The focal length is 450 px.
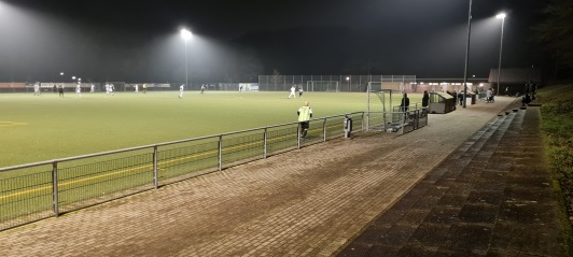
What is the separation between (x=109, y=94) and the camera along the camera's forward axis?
2315 inches

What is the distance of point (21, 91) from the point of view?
64221mm

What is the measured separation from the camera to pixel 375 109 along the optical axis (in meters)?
33.5

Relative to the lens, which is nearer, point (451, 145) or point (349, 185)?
point (349, 185)

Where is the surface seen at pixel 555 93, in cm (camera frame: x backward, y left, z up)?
(-4915, -2945, 389)

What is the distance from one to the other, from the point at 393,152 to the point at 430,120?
11567 mm

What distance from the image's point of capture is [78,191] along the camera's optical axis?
346 inches

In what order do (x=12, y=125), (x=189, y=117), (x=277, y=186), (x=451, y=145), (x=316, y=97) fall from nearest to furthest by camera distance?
1. (x=277, y=186)
2. (x=451, y=145)
3. (x=12, y=125)
4. (x=189, y=117)
5. (x=316, y=97)

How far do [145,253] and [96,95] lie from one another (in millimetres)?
57459

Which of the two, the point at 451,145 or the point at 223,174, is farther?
the point at 451,145

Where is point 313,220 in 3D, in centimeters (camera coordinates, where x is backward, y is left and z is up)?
(-704, -43, -146)

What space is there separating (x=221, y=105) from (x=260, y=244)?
3012 centimetres

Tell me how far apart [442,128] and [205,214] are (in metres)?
15.7

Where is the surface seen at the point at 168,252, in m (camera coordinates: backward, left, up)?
(-5.74, 1.52, -1.59)

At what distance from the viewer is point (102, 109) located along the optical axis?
101 feet

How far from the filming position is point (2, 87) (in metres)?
63.1

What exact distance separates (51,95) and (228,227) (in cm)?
5629

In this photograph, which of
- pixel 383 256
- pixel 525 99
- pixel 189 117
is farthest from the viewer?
pixel 525 99

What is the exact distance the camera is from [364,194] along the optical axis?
341 inches

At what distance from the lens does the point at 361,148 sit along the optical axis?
47.4 feet

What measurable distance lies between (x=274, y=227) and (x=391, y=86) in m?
17.3

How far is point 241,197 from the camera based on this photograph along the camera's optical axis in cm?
848
